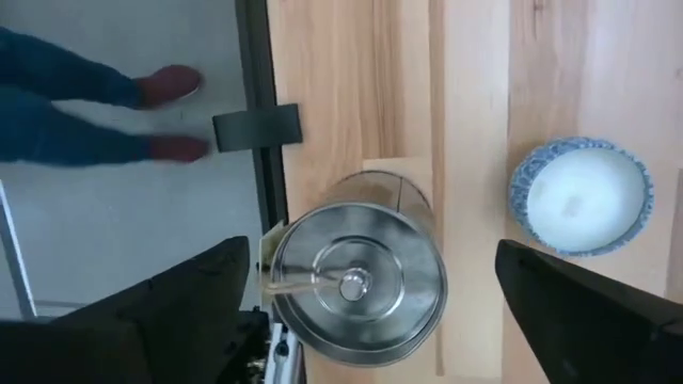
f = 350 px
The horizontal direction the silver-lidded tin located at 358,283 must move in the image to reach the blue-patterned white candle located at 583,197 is right.
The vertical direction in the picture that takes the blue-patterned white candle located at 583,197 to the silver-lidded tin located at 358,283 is down.
